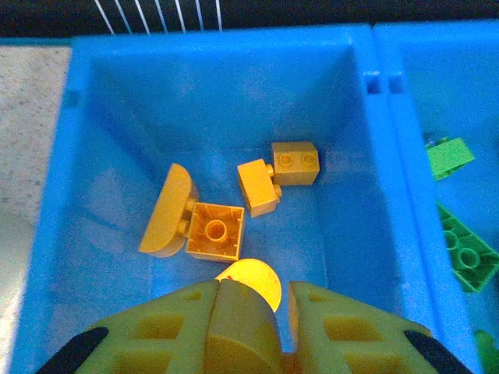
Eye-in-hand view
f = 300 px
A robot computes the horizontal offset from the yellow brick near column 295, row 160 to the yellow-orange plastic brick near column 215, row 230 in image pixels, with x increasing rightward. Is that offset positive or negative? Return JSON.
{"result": "negative"}
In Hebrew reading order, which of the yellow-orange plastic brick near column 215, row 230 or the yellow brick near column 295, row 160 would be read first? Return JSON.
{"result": "the yellow brick"}
